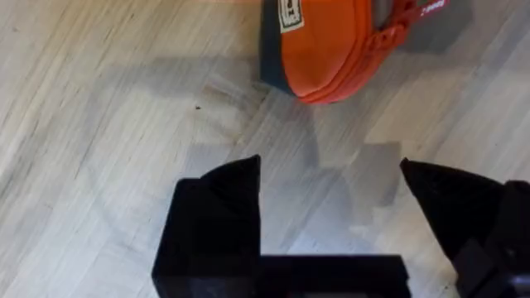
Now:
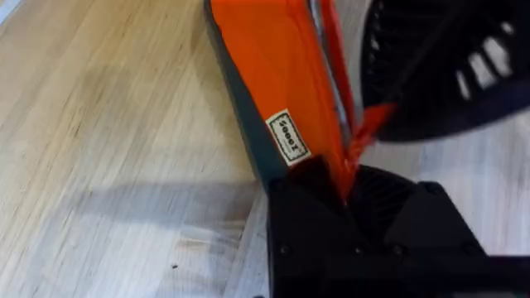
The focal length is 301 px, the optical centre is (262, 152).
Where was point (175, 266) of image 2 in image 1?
[198, 108]
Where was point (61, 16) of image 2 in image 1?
out of view
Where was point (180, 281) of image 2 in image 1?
[200, 122]
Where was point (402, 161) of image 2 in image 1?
[449, 71]
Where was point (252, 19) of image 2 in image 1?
out of view
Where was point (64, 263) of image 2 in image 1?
[101, 76]
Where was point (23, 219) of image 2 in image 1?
[68, 26]
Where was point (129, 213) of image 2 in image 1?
[164, 47]
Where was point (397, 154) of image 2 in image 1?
[446, 62]
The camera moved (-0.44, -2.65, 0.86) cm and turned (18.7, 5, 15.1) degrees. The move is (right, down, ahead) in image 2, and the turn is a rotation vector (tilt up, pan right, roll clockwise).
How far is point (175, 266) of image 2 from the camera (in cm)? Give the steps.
In image 1: (198, 108)
Lens distortion: small
Corrected for the turn = (198, 108) rotated by (-18.7, -5, -15.1) degrees = (172, 229)
Disparity in y = 229 - 266 = -37 px
Pixels from centre = 229 - 152 = 77 px
Depth = (focal length · move down - pixels from centre · move ahead) / disparity = (301 · (-2.65) - 77 · 0.86) / (-37) = (-797.65 - 66.22) / (-37) = -863.87 / (-37) = 23.3 cm
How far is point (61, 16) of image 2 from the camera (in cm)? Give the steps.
In image 1: out of view, so can't triangulate
Depth ≈ 26.8 cm
